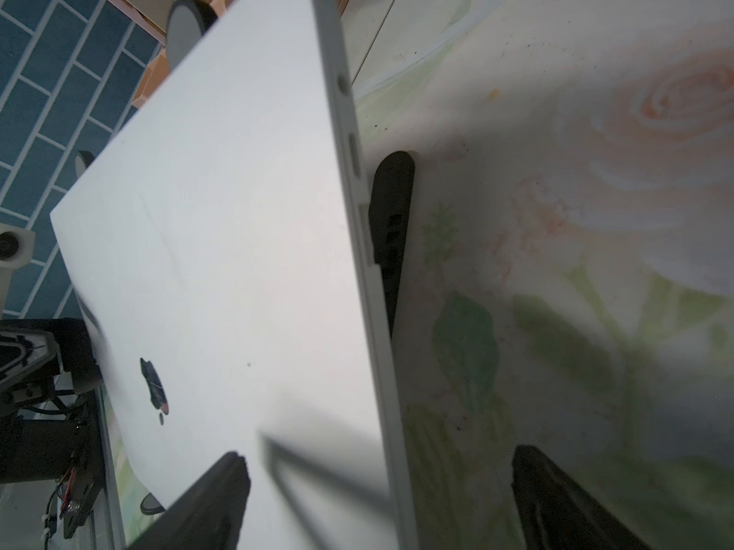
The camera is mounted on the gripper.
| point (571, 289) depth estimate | 13 centimetres |
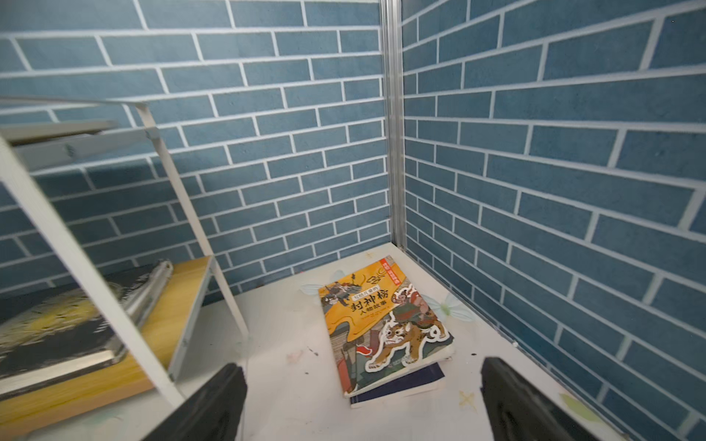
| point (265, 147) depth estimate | 52 centimetres |
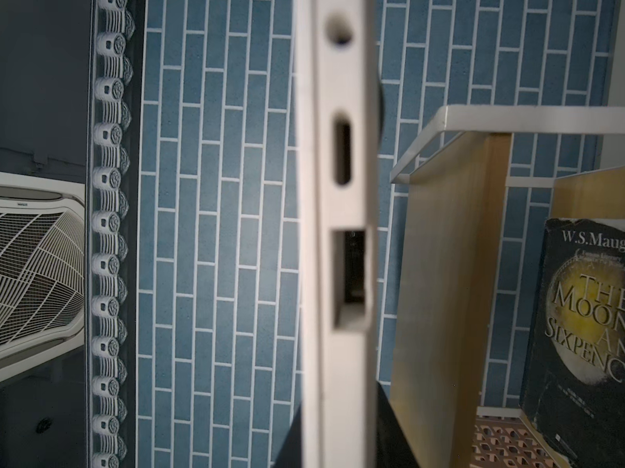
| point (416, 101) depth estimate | 48 centimetres |
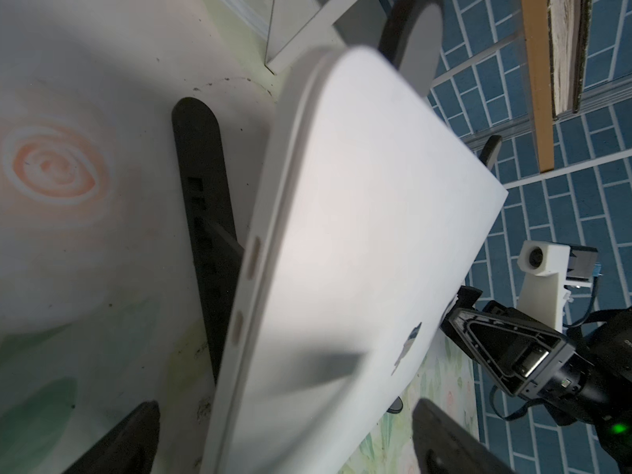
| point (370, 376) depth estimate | 14 centimetres |
